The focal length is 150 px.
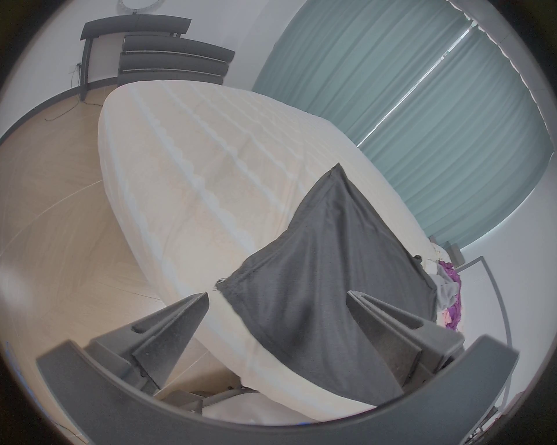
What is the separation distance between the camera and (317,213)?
0.24 metres

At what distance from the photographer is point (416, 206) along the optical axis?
4.116ft

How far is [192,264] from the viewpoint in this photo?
0.393 feet

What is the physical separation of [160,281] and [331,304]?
18.0 centimetres

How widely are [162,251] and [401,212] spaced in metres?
1.02

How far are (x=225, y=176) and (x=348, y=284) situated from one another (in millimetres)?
220

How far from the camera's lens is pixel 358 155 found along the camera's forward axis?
84.7 centimetres

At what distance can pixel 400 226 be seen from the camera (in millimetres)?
523

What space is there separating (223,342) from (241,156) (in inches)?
9.45

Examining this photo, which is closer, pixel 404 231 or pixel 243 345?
pixel 243 345

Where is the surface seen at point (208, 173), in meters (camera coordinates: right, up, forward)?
(-0.087, 0.061, 0.172)

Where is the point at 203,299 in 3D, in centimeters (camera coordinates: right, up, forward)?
(-5.0, -5.2, 8.8)

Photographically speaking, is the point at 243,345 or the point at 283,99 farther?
the point at 283,99

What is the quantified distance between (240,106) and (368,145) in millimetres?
1496

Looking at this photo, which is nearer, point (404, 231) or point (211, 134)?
point (211, 134)

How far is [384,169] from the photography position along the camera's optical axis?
131.7cm

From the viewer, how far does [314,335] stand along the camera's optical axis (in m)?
0.12

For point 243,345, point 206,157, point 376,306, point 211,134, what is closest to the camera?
point 376,306

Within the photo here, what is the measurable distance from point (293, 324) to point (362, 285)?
139mm

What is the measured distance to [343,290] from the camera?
175 mm

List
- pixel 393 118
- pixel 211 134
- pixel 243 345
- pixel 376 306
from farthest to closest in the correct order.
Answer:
pixel 393 118, pixel 211 134, pixel 243 345, pixel 376 306

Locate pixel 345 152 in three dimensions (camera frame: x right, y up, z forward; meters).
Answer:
(0.330, 0.343, 0.656)

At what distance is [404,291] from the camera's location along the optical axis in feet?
0.88
